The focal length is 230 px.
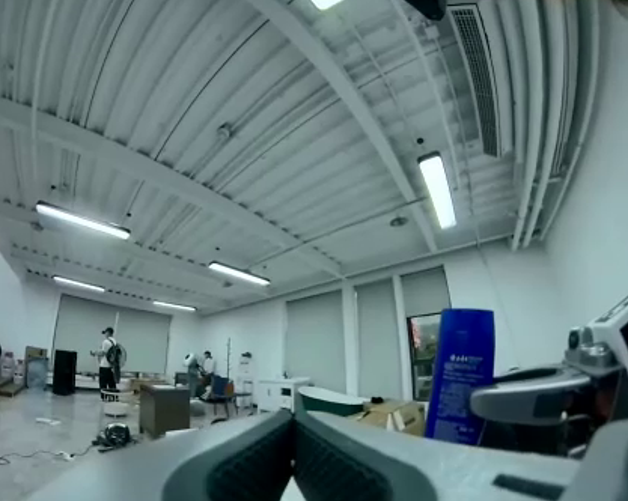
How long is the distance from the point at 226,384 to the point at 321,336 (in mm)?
2467

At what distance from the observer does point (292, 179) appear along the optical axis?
2341 mm

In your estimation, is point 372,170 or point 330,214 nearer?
point 372,170

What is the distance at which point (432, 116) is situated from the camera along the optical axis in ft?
5.594

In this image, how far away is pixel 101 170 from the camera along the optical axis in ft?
5.693

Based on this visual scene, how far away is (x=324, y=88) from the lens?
1552 mm

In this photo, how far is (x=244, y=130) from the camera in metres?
1.793

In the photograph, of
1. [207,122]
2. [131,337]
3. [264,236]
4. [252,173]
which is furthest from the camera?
[131,337]

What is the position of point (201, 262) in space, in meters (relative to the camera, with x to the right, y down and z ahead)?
(-2.004, 0.165, 3.755)

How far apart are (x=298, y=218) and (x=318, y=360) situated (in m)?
2.706

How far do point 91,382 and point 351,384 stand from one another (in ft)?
18.843

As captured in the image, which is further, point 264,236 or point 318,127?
point 264,236

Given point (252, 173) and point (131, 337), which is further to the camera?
point (131, 337)

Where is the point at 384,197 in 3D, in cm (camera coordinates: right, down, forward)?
(82.4, -62.8, 265.2)

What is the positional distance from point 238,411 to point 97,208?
15.113 feet

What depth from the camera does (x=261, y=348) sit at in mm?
4565

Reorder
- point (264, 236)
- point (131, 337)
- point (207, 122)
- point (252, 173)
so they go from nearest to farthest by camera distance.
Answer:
point (207, 122)
point (252, 173)
point (264, 236)
point (131, 337)

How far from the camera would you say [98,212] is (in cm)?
219.7

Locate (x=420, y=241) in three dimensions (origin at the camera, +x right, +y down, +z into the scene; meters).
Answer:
(1.643, -0.176, 3.398)

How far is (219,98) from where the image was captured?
1.512 metres

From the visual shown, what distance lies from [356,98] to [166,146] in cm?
159.7

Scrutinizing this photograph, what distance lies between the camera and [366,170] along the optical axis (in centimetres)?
227.7

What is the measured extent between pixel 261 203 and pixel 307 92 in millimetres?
1349
